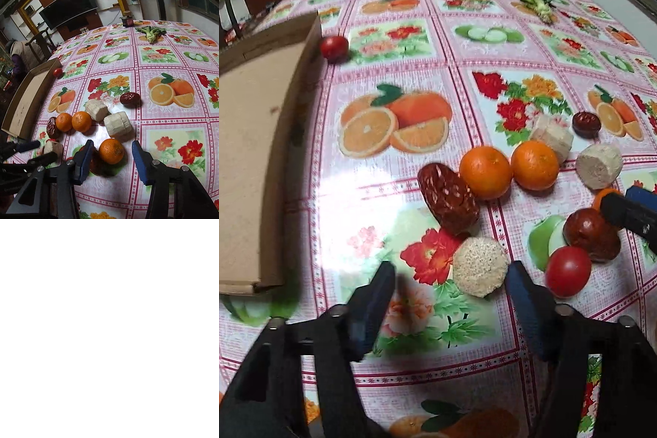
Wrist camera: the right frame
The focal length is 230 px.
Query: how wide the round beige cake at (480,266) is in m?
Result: 0.03m
